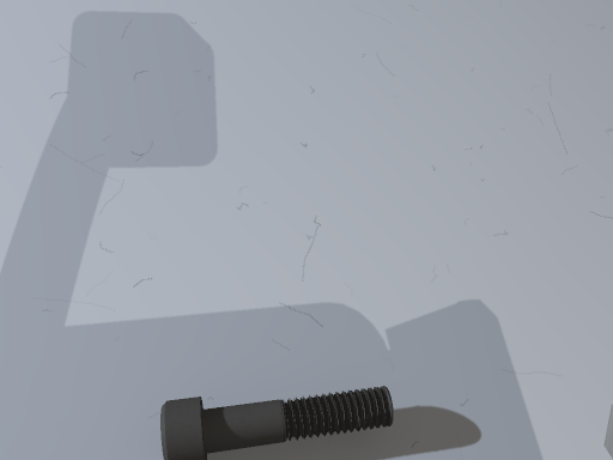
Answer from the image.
the bolt less than 7 centimetres from the end effector fingertips -> Yes
What forward advance puts the fingertips level with the surface at (301,236)? -> 7.4 centimetres
